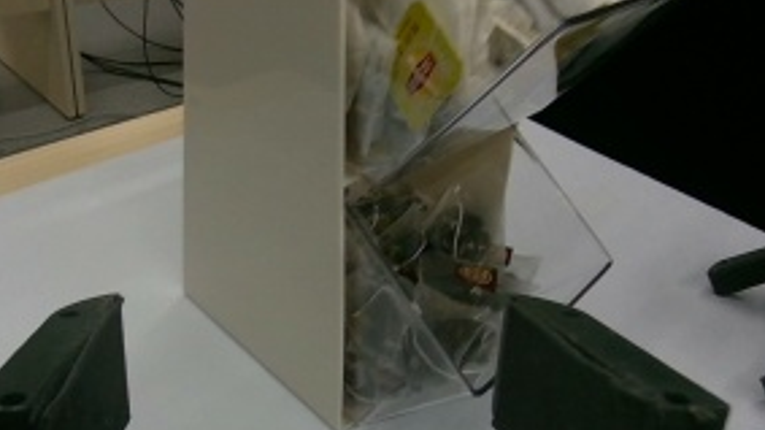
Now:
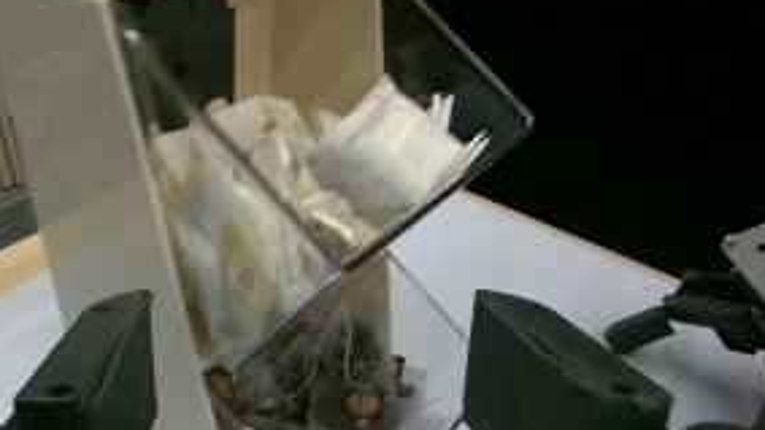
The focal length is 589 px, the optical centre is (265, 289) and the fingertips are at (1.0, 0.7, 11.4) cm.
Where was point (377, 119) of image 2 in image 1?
out of view
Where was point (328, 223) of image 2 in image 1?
[506, 30]
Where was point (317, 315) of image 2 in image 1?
[429, 193]
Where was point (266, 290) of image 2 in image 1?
[448, 75]
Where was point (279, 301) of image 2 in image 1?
[459, 90]
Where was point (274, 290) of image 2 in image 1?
[457, 76]
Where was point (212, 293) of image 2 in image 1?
[374, 96]
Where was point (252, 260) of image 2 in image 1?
[439, 43]
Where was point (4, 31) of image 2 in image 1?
out of view
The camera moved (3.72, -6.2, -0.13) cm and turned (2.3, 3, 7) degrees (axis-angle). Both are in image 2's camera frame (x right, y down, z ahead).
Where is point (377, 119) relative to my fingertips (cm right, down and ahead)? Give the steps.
Match in image 1: out of view, so can't triangulate
Estimated depth ≈ 19.9 cm
Right of the camera = (x − centre x) × depth / focal length = (377 − 265) × 19.9 / 589 = 3.8 cm
Down from the camera = (y − centre y) × depth / focal length = (119 − 289) × 19.9 / 589 = -5.7 cm
From the fingertips = (right, down, depth) − fingertips = (3.8, -5.7, 19.9) − (1.0, 0.7, 11.4) = (2.8, -6.4, 8.5) cm
Between the fingers? no
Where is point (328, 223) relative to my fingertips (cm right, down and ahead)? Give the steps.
Match in image 1: (506, 30)
Lens distortion: small
With the camera's turn undone = (506, 30) rotated by (-2.3, -3, -7) degrees = (437, 38)
Shift in y = 38 − 223 = -185 px
Pixels from centre = 38 − 289 = -251 px
Depth = (focal length × move down − pixels from centre × move ahead) / shift = (589 × (-6.2) − (-251) × (-0.13)) / (-185) = (-3651.8 − 32.63) / (-185) = -3684.43 / (-185) = 19.9 cm
Right of the camera = (x − centre x) × depth / focal length = (328 − 265) × 19.9 / 589 = 2.1 cm
Down from the camera = (y − centre y) × depth / focal length = (223 − 289) × 19.9 / 589 = -2.2 cm
From the fingertips = (right, down, depth) − fingertips = (2.1, -2.2, 19.9) − (1.0, 0.7, 11.4) = (1.1, -2.9, 8.5) cm
Between the fingers? no
